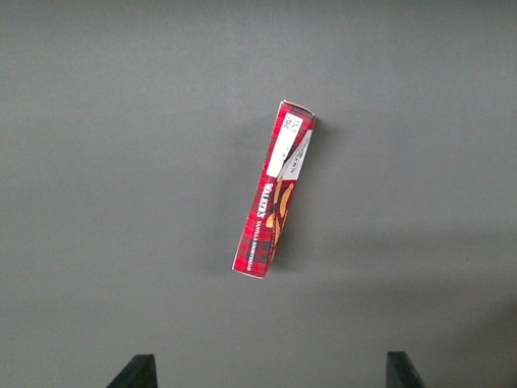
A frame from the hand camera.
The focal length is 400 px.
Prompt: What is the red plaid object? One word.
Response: Box

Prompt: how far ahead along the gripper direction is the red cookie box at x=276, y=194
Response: Approx. 0.320 metres.

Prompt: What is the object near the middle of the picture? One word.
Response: Box

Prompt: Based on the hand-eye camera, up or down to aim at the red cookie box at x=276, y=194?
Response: Up.

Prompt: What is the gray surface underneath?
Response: The gray surface is under a red box.

